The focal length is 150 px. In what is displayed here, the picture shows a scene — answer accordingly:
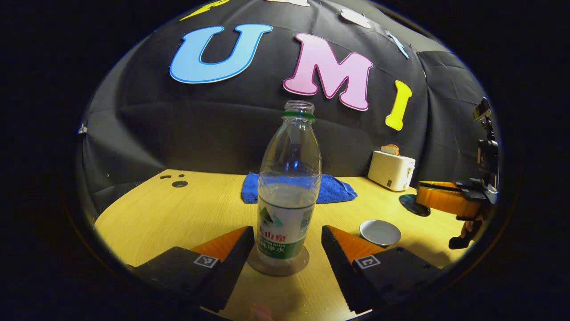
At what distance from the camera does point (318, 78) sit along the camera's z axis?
40.7cm

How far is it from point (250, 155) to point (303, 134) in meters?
0.395

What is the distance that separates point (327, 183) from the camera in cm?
48.4

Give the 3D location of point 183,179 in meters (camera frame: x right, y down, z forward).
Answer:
(-0.354, 0.063, 0.388)

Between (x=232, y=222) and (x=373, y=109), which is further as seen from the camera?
(x=373, y=109)

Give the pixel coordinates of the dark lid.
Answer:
(412,206)

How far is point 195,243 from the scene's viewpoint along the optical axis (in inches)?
6.49

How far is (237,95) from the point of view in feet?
1.241

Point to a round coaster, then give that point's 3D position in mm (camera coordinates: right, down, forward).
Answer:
(278,271), at (-13, 162, 138)

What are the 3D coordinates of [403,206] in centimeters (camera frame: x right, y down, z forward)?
(40.4, 17.3, 36.2)

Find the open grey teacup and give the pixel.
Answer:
(380,232)

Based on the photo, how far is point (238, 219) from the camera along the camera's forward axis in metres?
0.268

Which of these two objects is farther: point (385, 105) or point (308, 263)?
point (385, 105)

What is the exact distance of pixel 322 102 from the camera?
0.457m

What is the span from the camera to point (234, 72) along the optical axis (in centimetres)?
33.4

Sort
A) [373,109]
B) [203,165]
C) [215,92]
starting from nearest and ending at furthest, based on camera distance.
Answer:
[215,92]
[203,165]
[373,109]

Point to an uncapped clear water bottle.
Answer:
(289,187)

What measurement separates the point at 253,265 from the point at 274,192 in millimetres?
136

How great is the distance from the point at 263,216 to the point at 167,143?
50.8 cm

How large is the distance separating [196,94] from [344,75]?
52.7 cm

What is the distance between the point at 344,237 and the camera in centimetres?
11.6
